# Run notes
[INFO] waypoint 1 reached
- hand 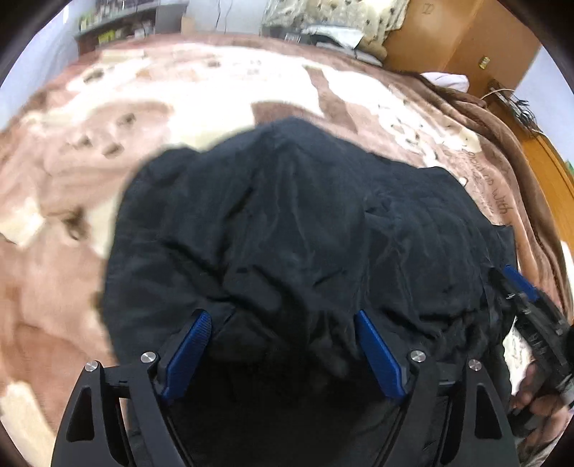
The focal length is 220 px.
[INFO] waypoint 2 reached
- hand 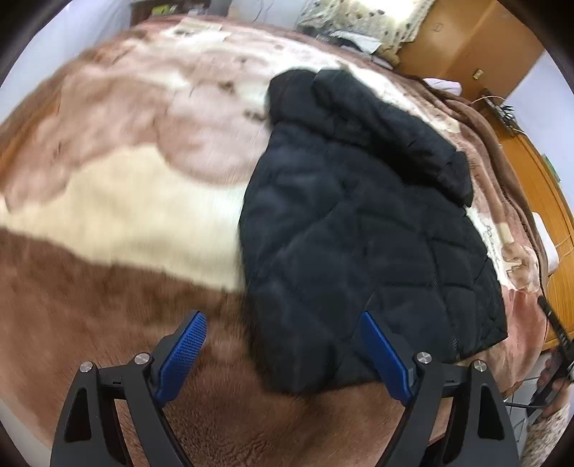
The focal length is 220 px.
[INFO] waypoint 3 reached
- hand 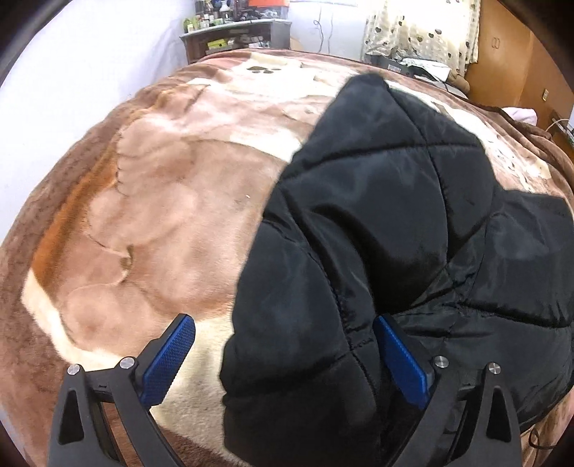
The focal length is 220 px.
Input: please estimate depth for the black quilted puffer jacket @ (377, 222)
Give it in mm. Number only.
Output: 115
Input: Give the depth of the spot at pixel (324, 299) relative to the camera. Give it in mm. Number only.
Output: 101
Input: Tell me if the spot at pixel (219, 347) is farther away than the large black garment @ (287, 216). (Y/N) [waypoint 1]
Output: N
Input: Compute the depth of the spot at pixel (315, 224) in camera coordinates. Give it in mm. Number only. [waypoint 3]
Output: 113
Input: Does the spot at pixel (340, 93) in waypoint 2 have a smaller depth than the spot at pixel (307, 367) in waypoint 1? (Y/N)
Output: N
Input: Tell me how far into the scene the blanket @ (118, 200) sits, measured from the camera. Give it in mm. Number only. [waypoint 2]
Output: 191
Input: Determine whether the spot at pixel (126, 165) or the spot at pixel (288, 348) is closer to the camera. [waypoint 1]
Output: spot at pixel (288, 348)
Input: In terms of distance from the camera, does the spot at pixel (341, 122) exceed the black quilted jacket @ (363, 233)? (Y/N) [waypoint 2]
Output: Y
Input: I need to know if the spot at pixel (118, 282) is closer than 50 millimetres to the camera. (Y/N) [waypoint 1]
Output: N
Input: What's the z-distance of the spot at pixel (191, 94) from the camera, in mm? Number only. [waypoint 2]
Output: 297
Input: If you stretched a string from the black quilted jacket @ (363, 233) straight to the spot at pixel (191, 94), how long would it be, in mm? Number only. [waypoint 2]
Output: 370
